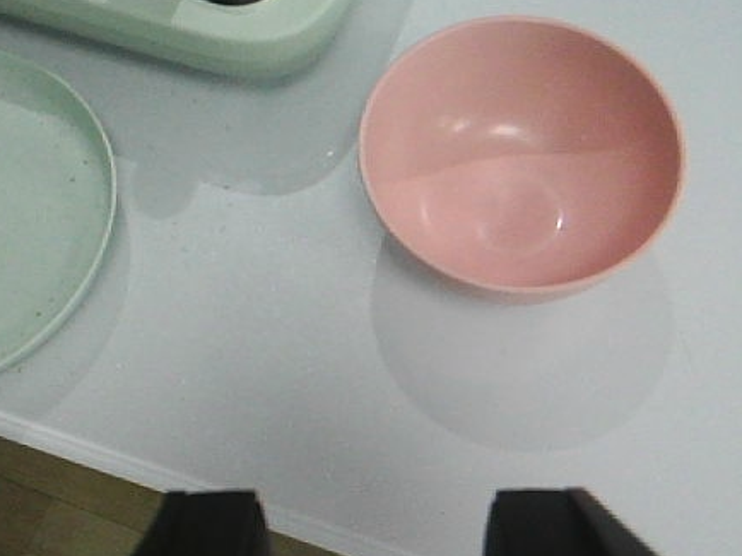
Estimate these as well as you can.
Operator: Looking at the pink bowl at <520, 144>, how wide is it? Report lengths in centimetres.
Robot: About 13 cm, judging by the image.
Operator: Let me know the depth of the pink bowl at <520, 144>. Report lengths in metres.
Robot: Looks like 0.40 m.
